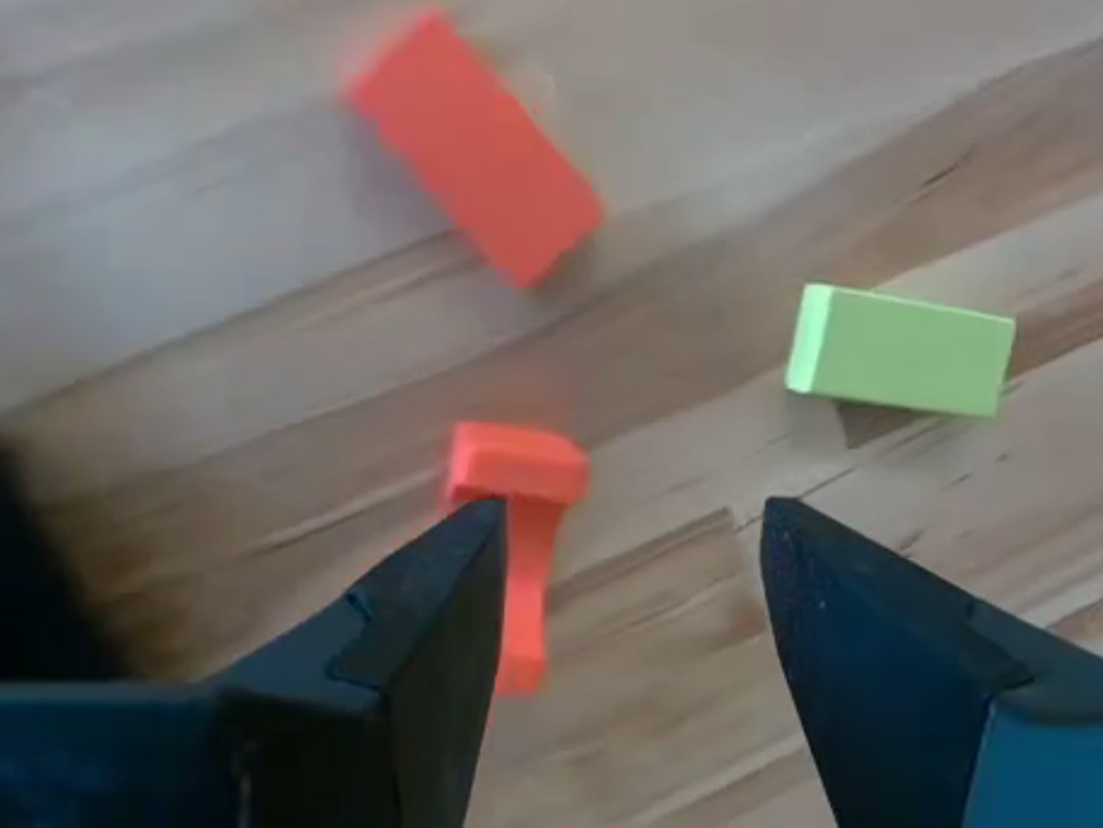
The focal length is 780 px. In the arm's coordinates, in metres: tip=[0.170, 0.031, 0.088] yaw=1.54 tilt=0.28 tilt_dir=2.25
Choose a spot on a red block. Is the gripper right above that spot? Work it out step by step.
Red block: at (435, 102)
Going straight down, the gripper lands at: (535, 410)
Gap right in the image ≈ -0.024 m
Gap up in the image ≈ 0.075 m
Image right, in the arm's axes = (cos(yaw), sin(yaw)) = (cos(1.54), sin(1.54)) = (0.031, 1.000)
Image up, in the arm's axes = (-sin(yaw), cos(yaw)) = (-1.000, 0.031)
Move = gap right × image right + gap up × image up = -0.024 × (0.031, 1.000) + 0.075 × (-1.000, 0.031) = (-0.076, -0.022) m
New position = tip + move = (0.170, 0.031) + (-0.076, -0.022) = (0.094, 0.009) m
Distance to move = √((-0.076)² + (-0.022)²) = 0.079 m
Lined up (within 0.02 m)? 0.079 ≥ 0.02, so no
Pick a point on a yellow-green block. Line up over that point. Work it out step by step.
Yellow-green block: at (901, 353)
Going straight down, the gripper lands at: (535, 410)
Gap right in the image ≈ 0.100 m
Gap up in the image ≈ 0.014 m
Image right, in the arm's axes = (cos(yaw), sin(yaw)) = (cos(1.54), sin(1.54)) = (0.031, 1.000)
Image up, in the arm's axes = (-sin(yaw), cos(yaw)) = (-1.000, 0.031)
Move = gap right × image right + gap up × image up = 0.100 × (0.031, 1.000) + 0.014 × (-1.000, 0.031) = (-0.011, 0.100) m
New position = tip + move = (0.170, 0.031) + (-0.011, 0.100) = (0.159, 0.131) m
Distance to move = √((-0.011)² + 0.100²) = 0.101 m
Lined up to begin with (within 0.02 m)? 0.101 ≥ 0.02, so no
